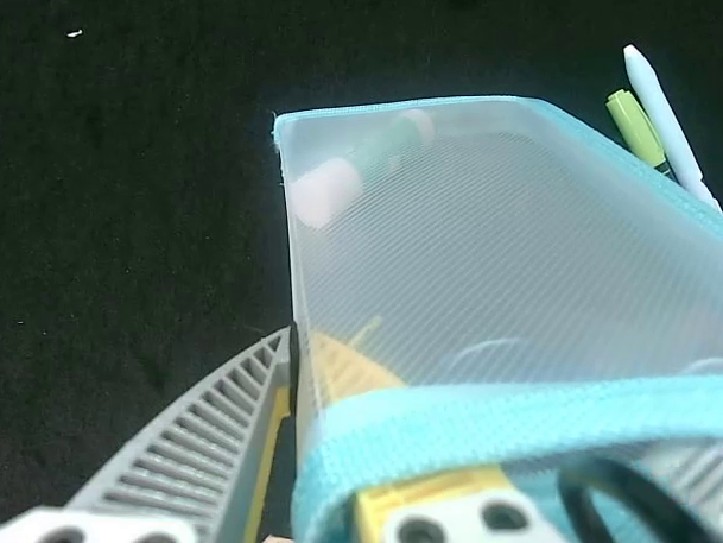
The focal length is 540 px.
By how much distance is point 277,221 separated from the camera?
0.912 feet

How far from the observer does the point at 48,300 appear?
278 mm

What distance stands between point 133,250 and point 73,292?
3.8 cm

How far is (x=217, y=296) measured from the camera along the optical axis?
0.278 metres

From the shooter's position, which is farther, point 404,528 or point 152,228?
point 152,228

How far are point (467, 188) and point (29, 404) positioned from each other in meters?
0.246

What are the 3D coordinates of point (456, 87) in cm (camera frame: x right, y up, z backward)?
(4.9, 9.5, -28.0)

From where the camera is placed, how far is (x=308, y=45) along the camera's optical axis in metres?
0.280

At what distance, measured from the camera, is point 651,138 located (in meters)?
0.275

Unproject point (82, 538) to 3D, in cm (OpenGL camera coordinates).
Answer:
(-3.6, -3.4, -6.9)

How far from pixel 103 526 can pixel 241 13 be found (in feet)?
0.884

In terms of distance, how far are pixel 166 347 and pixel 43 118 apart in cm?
13.5

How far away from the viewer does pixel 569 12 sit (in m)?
0.281

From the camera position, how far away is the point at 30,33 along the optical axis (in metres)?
0.277

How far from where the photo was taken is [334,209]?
0.243 meters

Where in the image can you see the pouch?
(495, 266)

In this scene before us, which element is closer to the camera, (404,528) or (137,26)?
(404,528)
